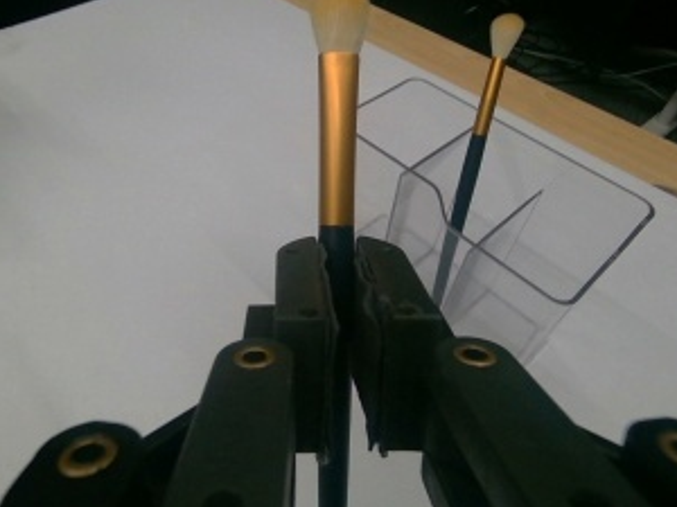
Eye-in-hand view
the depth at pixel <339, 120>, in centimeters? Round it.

Approximately 9 cm.

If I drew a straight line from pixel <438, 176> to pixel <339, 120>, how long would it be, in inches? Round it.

My estimate is 6 in.

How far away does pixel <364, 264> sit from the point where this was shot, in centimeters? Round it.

It's about 9 cm away.

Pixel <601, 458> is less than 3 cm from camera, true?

No.

